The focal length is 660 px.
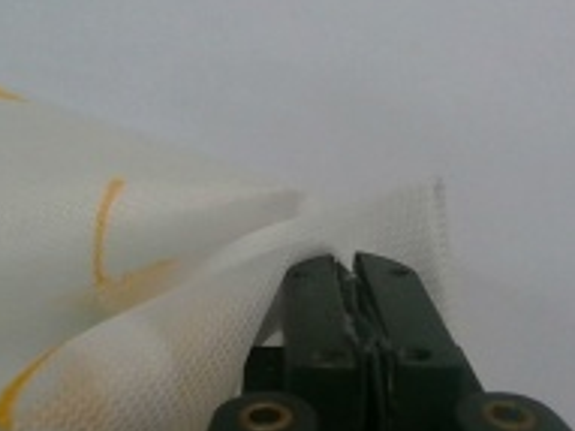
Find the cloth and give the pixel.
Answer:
(224, 275)

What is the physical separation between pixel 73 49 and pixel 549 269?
189 mm

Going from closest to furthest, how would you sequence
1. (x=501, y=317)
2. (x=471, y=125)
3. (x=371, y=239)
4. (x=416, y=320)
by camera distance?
(x=416, y=320), (x=371, y=239), (x=501, y=317), (x=471, y=125)

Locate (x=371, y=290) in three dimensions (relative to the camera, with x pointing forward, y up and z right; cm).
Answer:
(10.8, -1.3, 1.4)

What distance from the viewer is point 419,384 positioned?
0.08 metres

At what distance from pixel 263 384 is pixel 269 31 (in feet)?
0.62

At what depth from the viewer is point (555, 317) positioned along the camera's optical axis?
180 millimetres

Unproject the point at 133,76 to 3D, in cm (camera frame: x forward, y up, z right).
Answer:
(24.7, 5.1, -5.7)

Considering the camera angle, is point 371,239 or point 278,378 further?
point 371,239

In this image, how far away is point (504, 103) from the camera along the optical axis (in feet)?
0.75

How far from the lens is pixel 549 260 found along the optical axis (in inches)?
7.49

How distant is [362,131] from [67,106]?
0.346ft

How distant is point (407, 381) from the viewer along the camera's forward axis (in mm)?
80

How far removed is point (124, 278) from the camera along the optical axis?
17.9 centimetres

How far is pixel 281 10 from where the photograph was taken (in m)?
0.26

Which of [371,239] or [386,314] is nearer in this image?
[386,314]

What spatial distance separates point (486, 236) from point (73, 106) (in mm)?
149

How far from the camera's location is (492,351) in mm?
175
